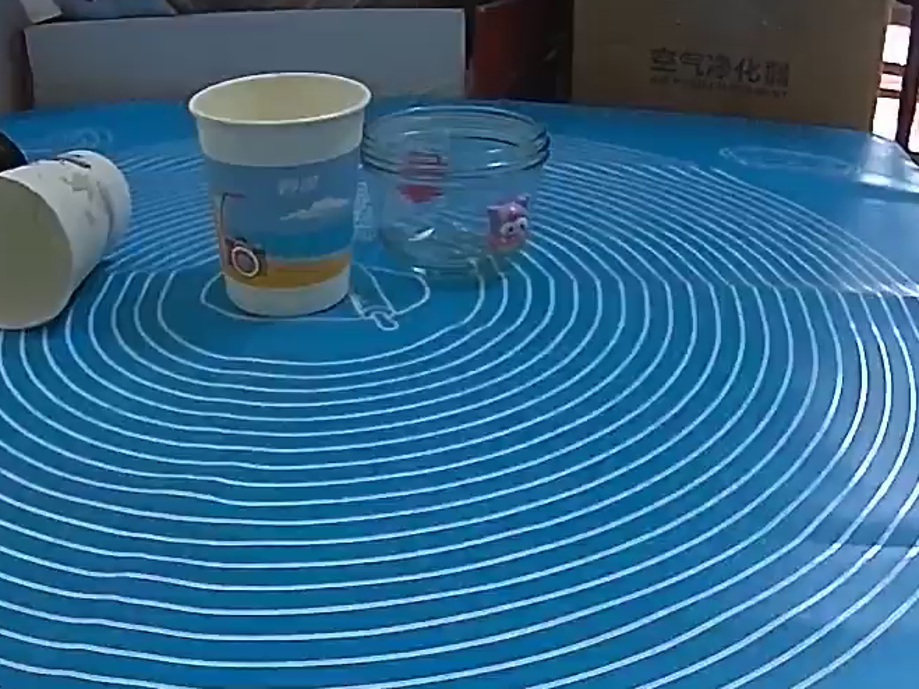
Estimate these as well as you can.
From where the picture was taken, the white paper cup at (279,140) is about 36.0 centimeters away.
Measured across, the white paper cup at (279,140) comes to 5.6 centimeters.
